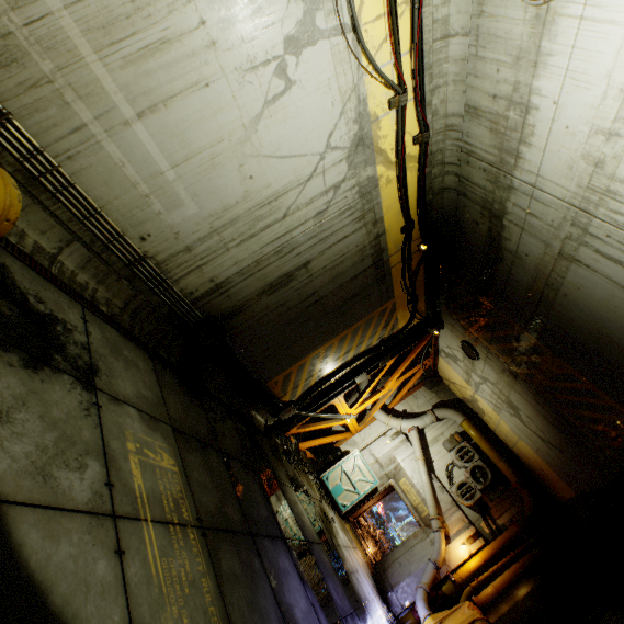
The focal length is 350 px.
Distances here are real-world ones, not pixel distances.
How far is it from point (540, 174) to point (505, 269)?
2.63m

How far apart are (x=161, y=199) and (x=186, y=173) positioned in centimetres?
53

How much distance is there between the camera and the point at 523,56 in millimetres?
4888

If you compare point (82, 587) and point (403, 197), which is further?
point (403, 197)

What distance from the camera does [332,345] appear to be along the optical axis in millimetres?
10233

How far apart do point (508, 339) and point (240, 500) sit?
7.86 m

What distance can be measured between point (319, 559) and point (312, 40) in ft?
32.6

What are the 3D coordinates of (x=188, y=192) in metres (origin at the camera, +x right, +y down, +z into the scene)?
(-1.86, -1.82, 5.37)

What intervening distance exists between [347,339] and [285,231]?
462 centimetres

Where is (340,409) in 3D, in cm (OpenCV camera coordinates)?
(113, 374, 1355)

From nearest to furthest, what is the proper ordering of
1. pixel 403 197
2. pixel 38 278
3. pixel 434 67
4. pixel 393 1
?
pixel 38 278, pixel 393 1, pixel 434 67, pixel 403 197

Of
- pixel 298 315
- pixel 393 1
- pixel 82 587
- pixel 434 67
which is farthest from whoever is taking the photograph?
pixel 298 315

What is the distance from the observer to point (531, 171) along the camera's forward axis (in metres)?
5.85

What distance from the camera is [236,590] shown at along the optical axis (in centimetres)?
426

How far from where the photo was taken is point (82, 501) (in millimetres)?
2994

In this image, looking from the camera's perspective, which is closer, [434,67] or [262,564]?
[262,564]

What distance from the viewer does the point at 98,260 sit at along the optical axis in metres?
5.38

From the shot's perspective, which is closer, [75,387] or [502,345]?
[75,387]

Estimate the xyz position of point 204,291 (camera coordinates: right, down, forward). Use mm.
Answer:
(-2009, -405, 6712)

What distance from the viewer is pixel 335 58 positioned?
510 cm

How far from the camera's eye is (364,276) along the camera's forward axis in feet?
29.0

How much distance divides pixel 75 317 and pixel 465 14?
23.6ft

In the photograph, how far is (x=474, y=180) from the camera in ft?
23.5
